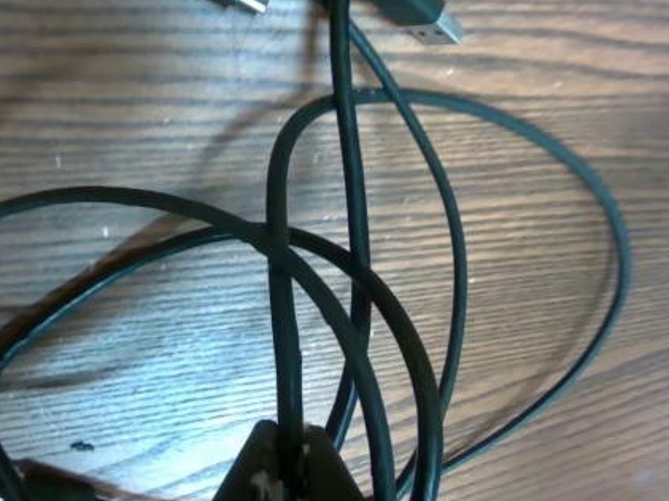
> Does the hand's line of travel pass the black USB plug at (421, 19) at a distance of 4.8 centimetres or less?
No
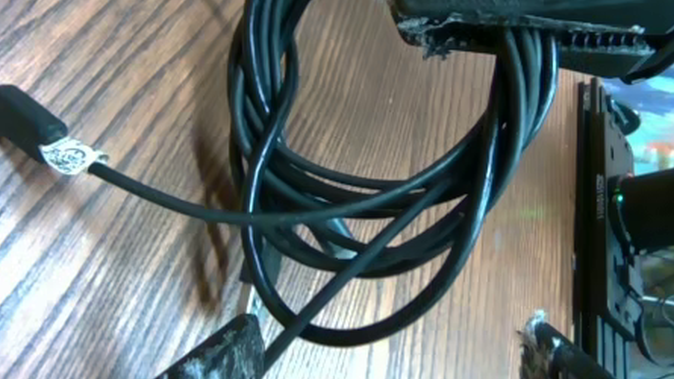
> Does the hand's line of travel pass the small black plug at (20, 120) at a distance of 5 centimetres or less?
No
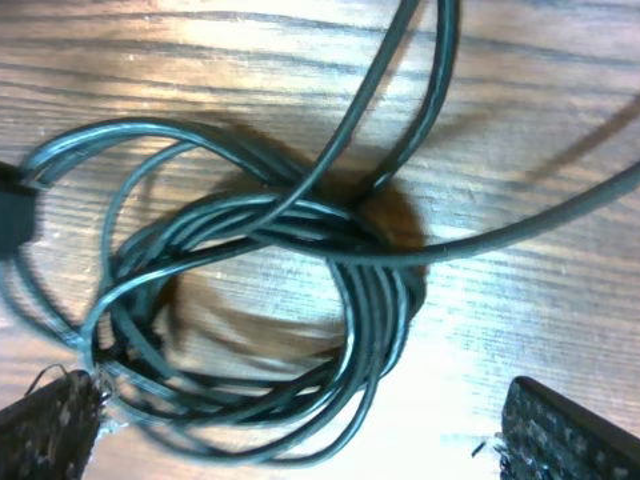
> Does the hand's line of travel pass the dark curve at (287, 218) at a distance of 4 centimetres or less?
Yes
